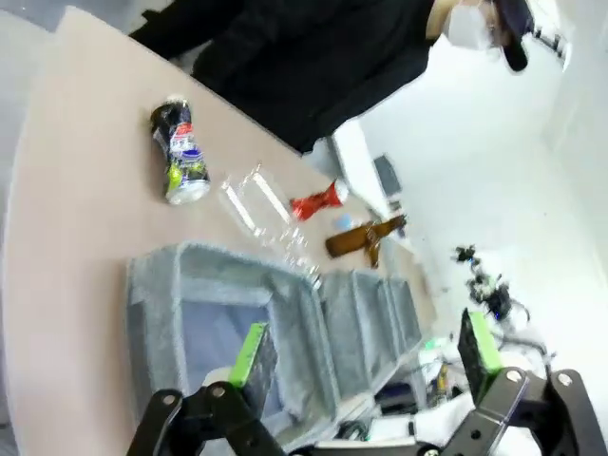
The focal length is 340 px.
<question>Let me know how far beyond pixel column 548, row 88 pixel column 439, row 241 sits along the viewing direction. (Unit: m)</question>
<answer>0.94</answer>
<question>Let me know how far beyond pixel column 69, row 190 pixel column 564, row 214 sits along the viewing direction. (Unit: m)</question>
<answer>2.52</answer>
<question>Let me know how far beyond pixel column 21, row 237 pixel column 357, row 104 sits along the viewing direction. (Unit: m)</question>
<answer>0.62</answer>
